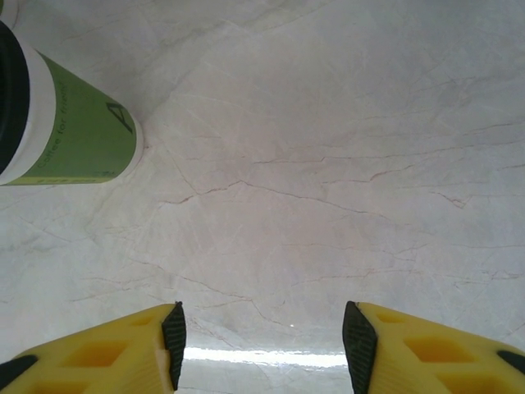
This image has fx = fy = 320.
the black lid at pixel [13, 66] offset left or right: Left: 11.1 cm.
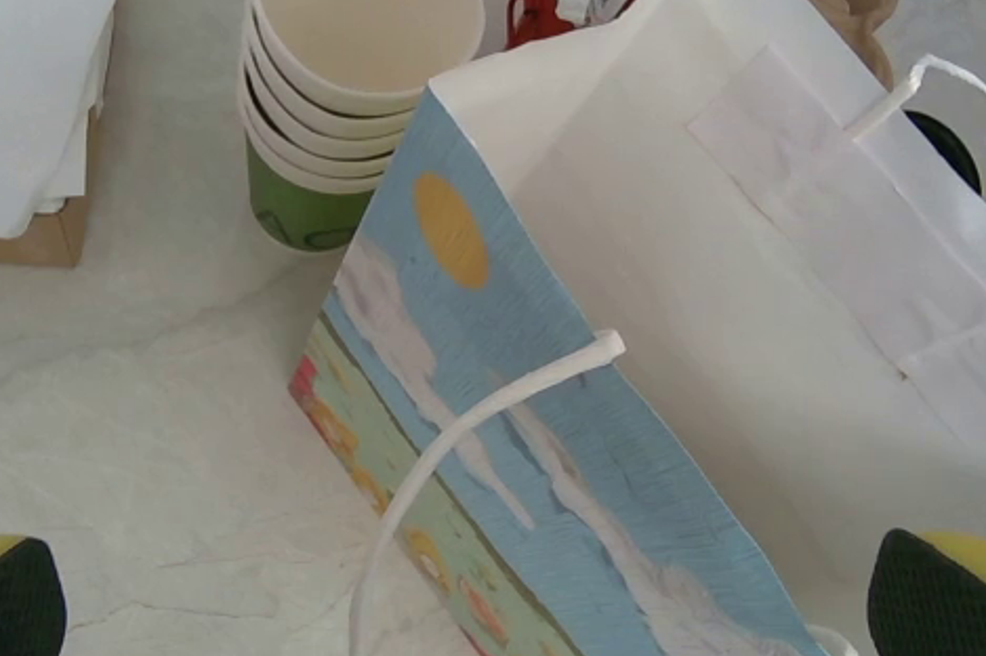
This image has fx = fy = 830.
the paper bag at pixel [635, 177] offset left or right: Right: 6.3 cm.
